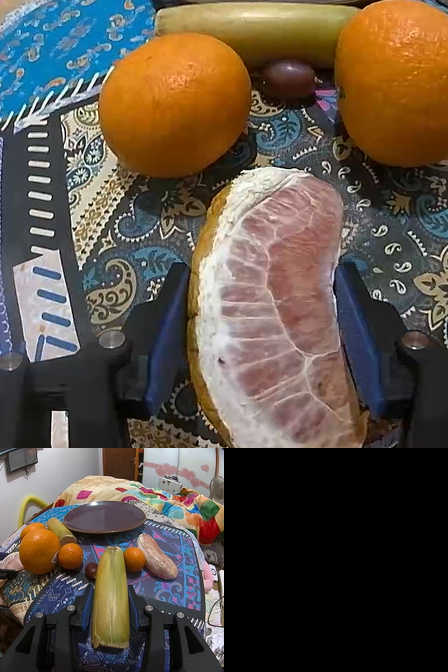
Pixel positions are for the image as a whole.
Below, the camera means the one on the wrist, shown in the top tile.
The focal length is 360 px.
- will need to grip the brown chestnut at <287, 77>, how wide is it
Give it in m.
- 0.025 m
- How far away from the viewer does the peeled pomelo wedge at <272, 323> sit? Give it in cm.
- 9.7 cm
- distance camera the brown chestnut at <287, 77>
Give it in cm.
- 15.9 cm
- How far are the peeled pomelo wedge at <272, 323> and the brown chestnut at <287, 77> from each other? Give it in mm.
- 109 mm
